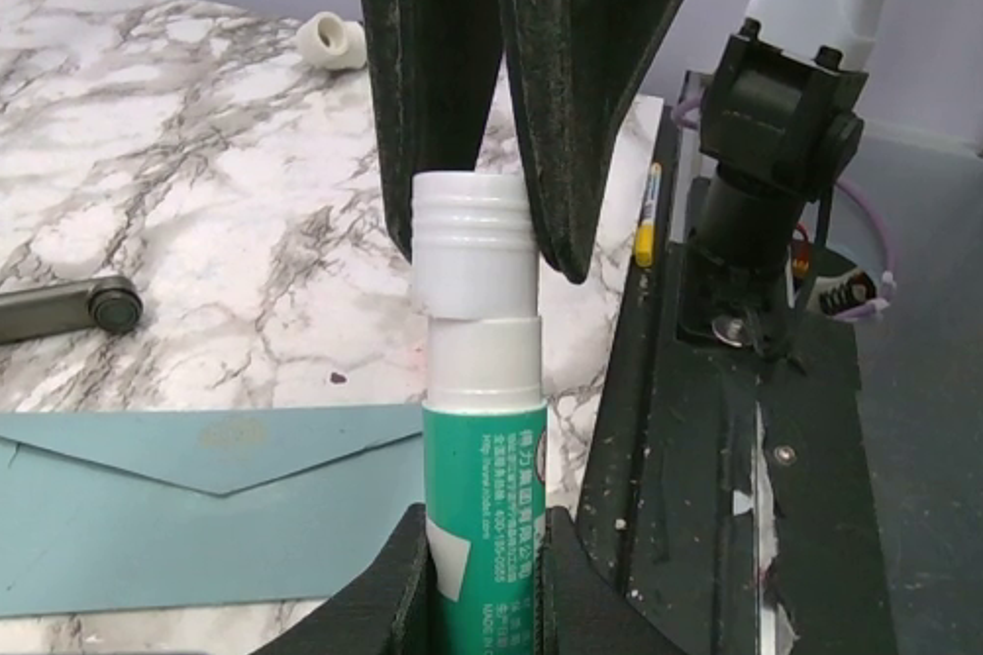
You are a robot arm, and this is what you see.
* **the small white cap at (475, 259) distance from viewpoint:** 4 inches
